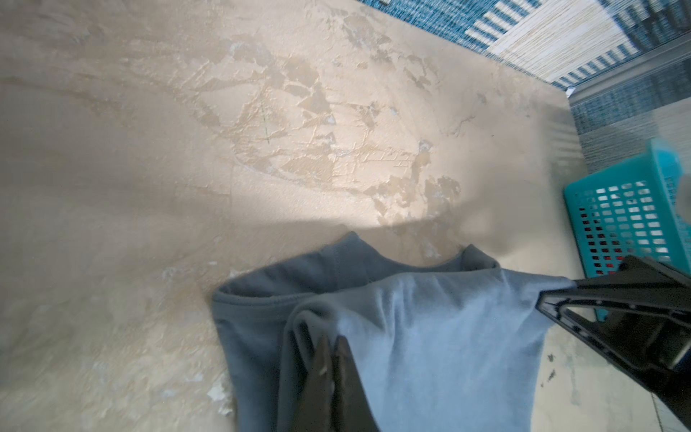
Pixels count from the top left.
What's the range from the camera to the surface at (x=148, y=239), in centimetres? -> 12.7 centimetres.
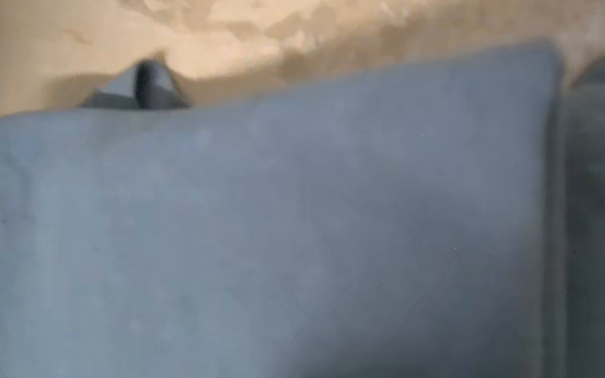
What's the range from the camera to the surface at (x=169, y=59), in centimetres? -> 18.4 centimetres.
